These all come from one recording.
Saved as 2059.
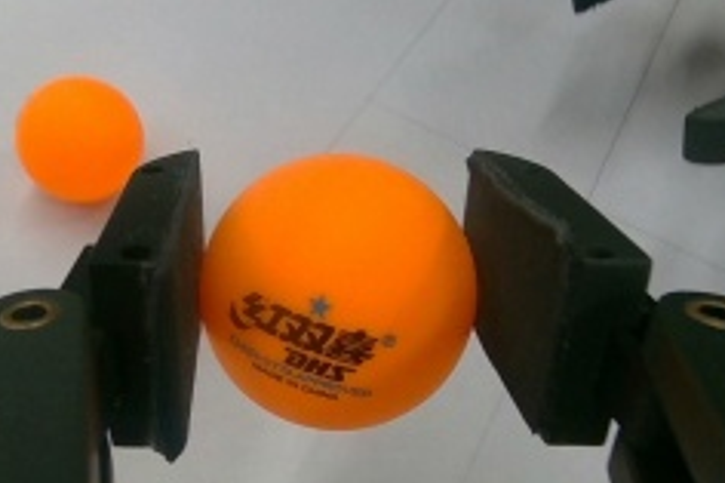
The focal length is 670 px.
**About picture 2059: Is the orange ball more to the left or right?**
left

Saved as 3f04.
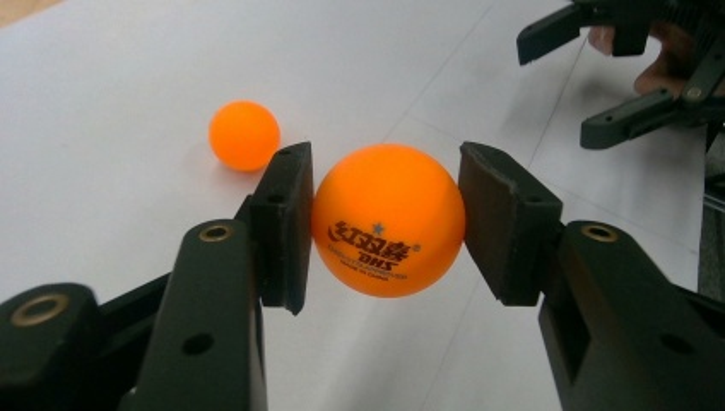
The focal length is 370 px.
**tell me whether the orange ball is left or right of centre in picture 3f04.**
left

